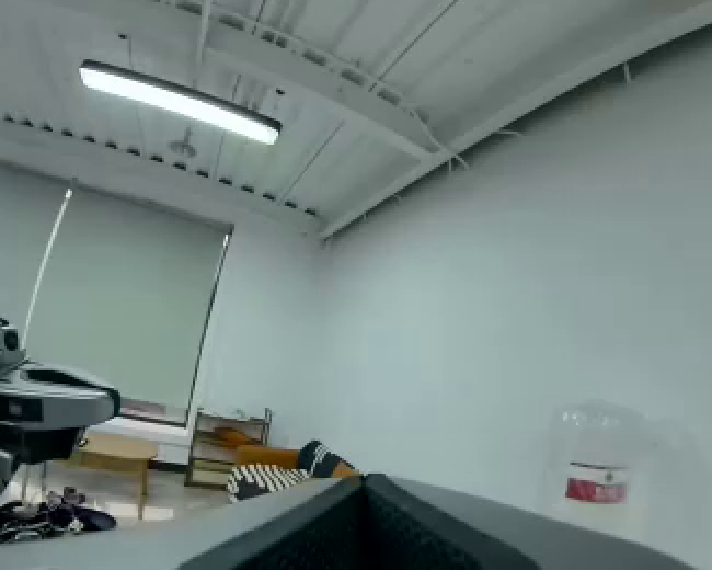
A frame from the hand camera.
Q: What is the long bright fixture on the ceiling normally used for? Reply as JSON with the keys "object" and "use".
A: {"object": "ceiling light", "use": "lighting up the room"}
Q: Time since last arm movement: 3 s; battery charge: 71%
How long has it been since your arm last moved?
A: 3 seconds
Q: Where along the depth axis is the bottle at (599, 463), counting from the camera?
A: 0.63 m.
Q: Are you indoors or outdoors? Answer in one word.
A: Indoors
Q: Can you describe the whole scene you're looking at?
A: I'm looking up at an angle into a room with pale walls, a ribbed ceiling with exposed beams, and a long light that is on. On the left there is a large window with its blind down, a small wooden table, a shelf and an orange seat with striped cushions, along with part of a grey and black machine. A clear container with a red and white label is at the lower right, and a dark angular shape fills the bottom edge.
